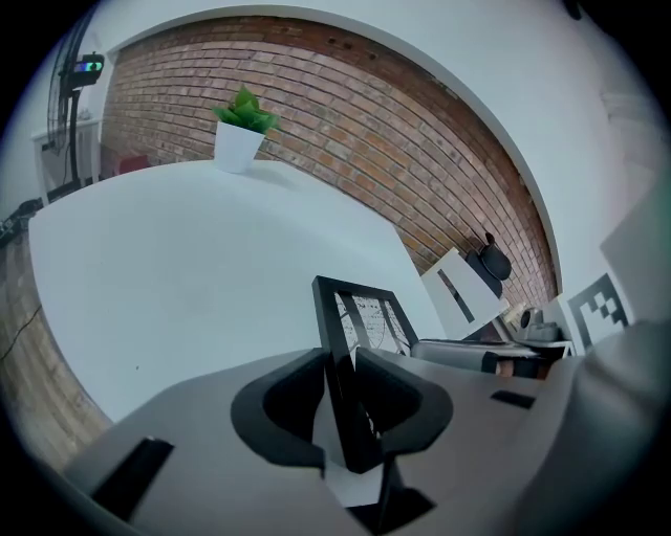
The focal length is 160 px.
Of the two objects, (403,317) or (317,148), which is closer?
(403,317)

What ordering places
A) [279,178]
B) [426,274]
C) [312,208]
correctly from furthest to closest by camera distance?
[426,274] → [279,178] → [312,208]

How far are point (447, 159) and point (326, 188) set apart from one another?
572 mm

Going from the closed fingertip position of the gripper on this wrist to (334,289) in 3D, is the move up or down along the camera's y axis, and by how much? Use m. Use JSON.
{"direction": "up", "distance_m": 0.035}

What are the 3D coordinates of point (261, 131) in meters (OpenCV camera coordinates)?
(-0.155, -0.283, 0.245)

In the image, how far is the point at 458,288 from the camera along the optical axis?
52.0cm

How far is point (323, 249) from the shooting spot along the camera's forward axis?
234mm

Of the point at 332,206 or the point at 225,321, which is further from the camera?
the point at 332,206

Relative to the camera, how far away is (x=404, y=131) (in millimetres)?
514

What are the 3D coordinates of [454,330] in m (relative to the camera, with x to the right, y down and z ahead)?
(0.408, 0.214, 0.459)

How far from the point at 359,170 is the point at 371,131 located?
0.581 ft

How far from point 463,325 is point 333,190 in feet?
2.378

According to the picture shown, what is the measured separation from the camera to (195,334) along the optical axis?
77 millimetres

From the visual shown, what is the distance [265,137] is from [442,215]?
0.931 metres

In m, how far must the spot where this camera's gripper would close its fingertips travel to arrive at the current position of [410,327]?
0.085

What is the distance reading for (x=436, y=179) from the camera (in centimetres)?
60.7

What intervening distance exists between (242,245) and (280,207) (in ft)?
0.451

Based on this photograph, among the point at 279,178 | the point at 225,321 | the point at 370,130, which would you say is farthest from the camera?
the point at 370,130

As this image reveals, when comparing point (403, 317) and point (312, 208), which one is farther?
point (312, 208)

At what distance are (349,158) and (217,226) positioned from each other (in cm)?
65.2

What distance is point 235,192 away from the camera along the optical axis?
227 mm

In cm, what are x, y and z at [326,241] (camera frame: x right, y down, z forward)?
(-1.8, -4.6, 25.6)

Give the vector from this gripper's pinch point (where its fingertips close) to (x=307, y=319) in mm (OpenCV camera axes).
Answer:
(-34, -9, 23)

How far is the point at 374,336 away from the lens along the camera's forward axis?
0.442 ft

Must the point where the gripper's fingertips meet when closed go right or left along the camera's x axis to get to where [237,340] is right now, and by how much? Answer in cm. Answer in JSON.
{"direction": "left", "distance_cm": 7.5}

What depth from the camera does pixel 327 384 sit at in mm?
98

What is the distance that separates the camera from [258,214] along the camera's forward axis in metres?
0.214
